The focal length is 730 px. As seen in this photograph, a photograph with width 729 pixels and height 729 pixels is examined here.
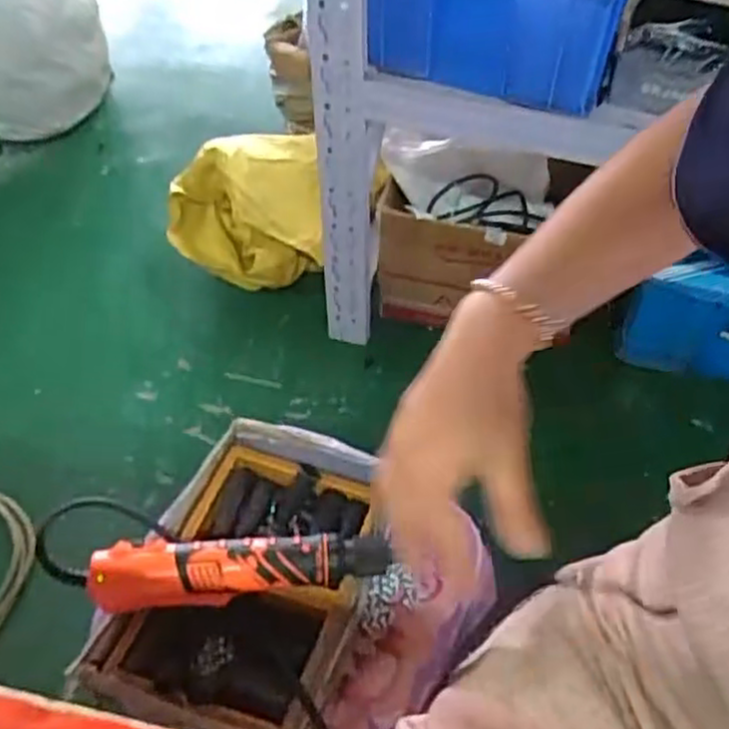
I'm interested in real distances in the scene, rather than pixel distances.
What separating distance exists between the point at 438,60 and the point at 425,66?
24 mm

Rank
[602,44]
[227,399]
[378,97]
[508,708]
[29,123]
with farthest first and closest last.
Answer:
[29,123]
[227,399]
[378,97]
[602,44]
[508,708]

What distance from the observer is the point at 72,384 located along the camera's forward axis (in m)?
1.580

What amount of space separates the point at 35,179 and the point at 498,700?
1837 millimetres

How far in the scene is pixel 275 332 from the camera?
1.576 m

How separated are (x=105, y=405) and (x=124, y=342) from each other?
0.136m

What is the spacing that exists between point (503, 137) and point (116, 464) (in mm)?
852

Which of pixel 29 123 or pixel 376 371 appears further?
pixel 29 123

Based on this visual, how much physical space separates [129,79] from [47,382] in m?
1.056

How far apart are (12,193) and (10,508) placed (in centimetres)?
88.4

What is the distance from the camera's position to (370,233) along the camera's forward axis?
131.2cm

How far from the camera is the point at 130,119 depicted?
2.108 metres

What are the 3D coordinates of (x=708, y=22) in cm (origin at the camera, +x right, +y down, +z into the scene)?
(55.2, -55.1, 109.9)

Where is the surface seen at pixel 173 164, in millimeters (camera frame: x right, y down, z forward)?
(-527, -563, 2088)

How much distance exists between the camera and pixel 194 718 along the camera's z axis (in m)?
0.554

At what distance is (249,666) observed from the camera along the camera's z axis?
602mm

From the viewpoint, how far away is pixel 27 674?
44.86 inches

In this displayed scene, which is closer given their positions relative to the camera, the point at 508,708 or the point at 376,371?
the point at 508,708

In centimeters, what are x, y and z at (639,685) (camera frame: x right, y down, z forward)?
(14.2, 16.4, 37.4)

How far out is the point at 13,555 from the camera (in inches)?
49.11

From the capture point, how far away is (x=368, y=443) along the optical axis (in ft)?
4.698

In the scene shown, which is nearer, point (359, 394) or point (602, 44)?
point (602, 44)

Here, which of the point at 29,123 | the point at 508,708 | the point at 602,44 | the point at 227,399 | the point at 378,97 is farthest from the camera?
the point at 29,123
